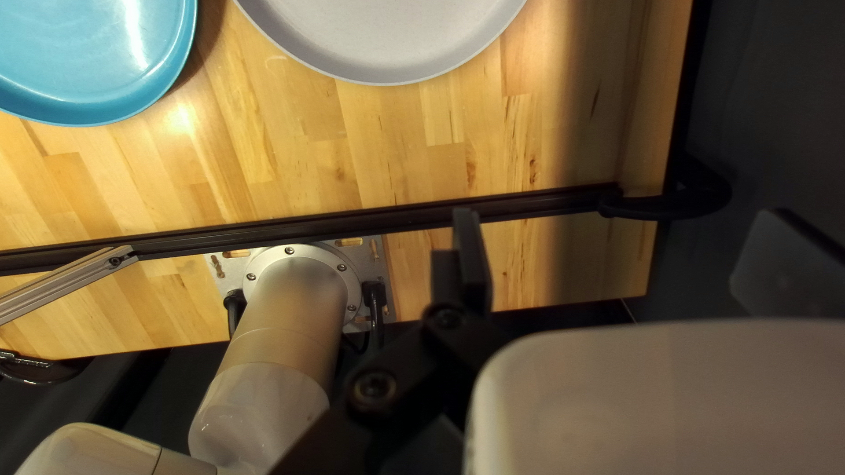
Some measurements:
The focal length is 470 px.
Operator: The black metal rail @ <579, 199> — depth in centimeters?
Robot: 45.4 cm.
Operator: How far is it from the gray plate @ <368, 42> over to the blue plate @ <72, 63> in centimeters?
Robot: 24.5 cm.
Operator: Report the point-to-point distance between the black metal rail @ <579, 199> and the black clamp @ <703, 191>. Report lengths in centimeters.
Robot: 10.9 cm.
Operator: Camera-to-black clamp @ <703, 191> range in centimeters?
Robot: 43.0 cm.
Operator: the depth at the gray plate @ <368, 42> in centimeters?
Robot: 38.2 cm.
